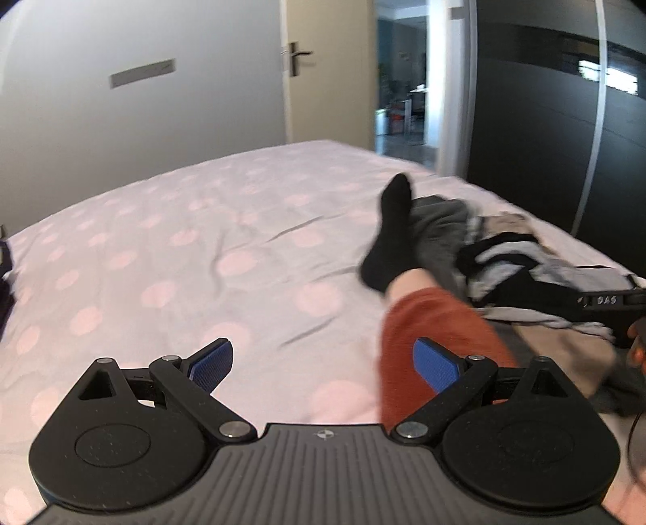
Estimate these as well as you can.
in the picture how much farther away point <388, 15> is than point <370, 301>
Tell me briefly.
Point <388, 15> sits 2909 millimetres further back.
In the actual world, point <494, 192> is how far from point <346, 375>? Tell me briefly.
Straight line: 1806 millimetres.
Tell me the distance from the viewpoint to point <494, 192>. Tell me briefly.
1666 millimetres.
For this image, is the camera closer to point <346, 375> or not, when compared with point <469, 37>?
yes
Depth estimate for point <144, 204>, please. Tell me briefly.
It's about 798 millimetres away.
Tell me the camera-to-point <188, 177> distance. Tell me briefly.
Looks like 1000 millimetres.
